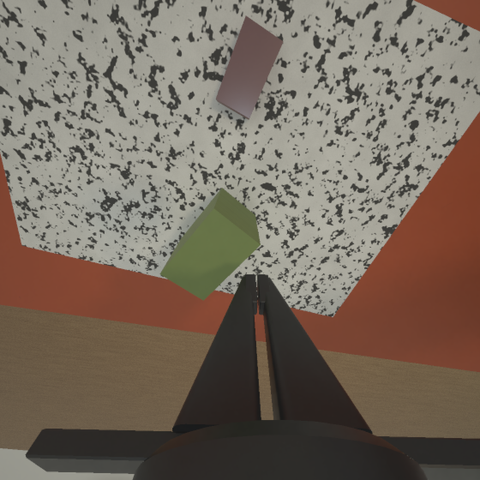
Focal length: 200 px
**Question:** Tell me the sideways offset of the spot at x=366, y=38 relative to the end effector. In cm, please. Roughly is fine.
**Answer:** Maybe 8 cm right.

**Question:** Is the tool tip left of the spot at x=30, y=291? Write 1 for yes and 0 for no.
**Answer:** 0

**Question:** The block near x=213, y=246 — how much sideways and how much up or down to line up (cm)? Roughly is fine.
**Answer:** Shift it 3 cm left and 1 cm up.

**Question:** What does the arm have to do, in the gripper's frame, to bring its fingertips to the block near x=249, y=68 (cm)? Roughly is fine.
**Answer:** Head 0 cm left, 12 cm up and 9 cm forward.

**Question:** what's the side-to-side gap from the fingers to the spot at x=219, y=105
In cm, please. Roughly is fine.
**Answer:** Looks like 3 cm left.

**Question:** quick one: wrist camera frame, up or down for the fingers to point at the spot at x=30, y=291
**Answer:** Down, in its own frame.

**Question:** In the picture from the camera on the wrist, what's the up/down difference between the spot at x=219, y=105 and the gripper's direction line (cm)? Roughly is fine.
**Answer:** Go 10 cm up.

**Question:** How much farther forward along the tool axis is the block near x=213, y=246 than the fingertips (cm)? Roughly is fine.
**Answer:** Something like 3 cm.

